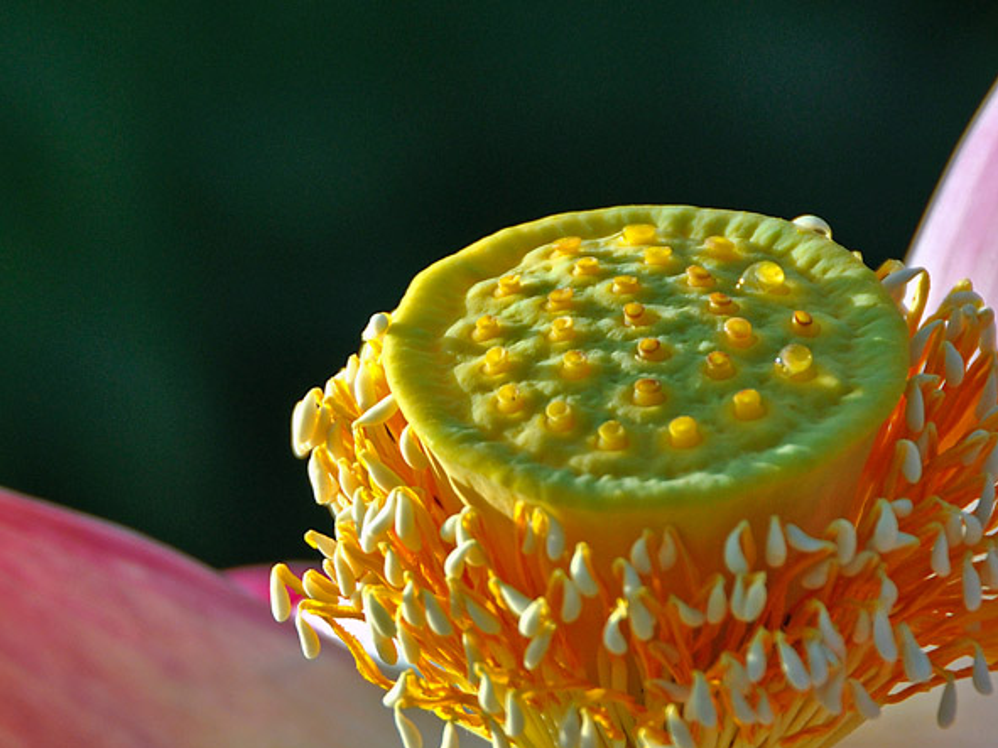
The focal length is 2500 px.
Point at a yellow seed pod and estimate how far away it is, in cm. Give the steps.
Location: (671, 390)
Endpoints: (387, 370), (904, 375)
Span in the image = sqrt((904 - 387)^2 + (375 - 370)^2) = 517 px
Actual span: about 3.4 cm
Distance = focal length * actual span / span in the image = 2500 * 3.4 / 517 = 16.4 cm
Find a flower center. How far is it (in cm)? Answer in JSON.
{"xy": [681, 505], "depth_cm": 15.6}
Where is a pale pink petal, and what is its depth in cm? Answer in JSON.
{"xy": [4, 703], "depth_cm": 19.4}
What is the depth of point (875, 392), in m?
0.16
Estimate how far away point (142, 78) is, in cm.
24.8
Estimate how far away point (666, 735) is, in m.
0.16
